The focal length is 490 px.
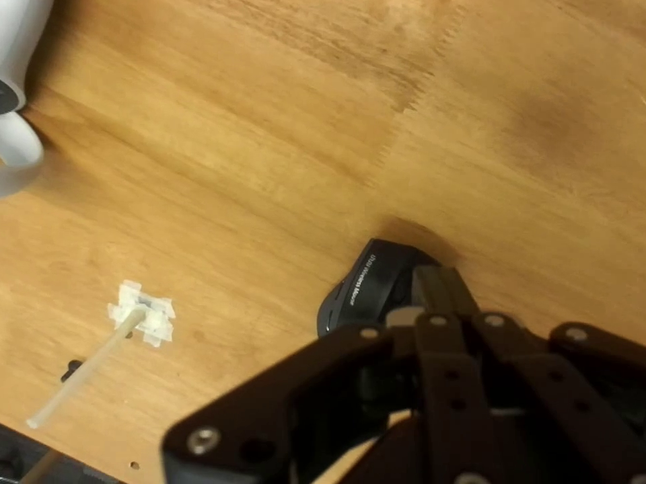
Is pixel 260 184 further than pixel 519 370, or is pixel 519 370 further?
pixel 260 184

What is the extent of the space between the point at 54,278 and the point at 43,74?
0.451 feet

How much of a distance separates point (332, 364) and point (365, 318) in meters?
0.169

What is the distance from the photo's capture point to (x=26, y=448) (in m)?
1.608

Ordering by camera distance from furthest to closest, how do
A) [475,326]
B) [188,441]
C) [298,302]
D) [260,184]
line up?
[298,302]
[260,184]
[475,326]
[188,441]

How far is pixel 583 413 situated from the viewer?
0.277 feet

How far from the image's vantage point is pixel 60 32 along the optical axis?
281 millimetres

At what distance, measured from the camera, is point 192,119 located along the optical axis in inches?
11.17

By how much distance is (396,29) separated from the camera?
244 millimetres

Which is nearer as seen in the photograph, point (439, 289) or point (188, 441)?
point (188, 441)

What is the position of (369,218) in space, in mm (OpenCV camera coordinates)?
(27, -14, 284)

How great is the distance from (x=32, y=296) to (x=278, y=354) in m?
0.182

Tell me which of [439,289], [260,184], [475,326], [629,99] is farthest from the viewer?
[260,184]

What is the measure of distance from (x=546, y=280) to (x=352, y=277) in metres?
0.111

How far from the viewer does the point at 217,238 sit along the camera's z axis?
310 millimetres

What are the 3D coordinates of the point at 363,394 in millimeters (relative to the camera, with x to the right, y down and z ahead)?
(10, 38, 122)

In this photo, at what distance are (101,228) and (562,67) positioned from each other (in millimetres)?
285

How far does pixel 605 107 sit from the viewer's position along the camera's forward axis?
0.778 feet

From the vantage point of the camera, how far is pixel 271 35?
0.258m

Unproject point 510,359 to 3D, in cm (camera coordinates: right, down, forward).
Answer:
(4.0, 2.5, 10.4)

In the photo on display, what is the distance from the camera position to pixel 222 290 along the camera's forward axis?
32.5cm

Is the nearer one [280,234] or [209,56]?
[209,56]

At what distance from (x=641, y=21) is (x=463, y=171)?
103mm
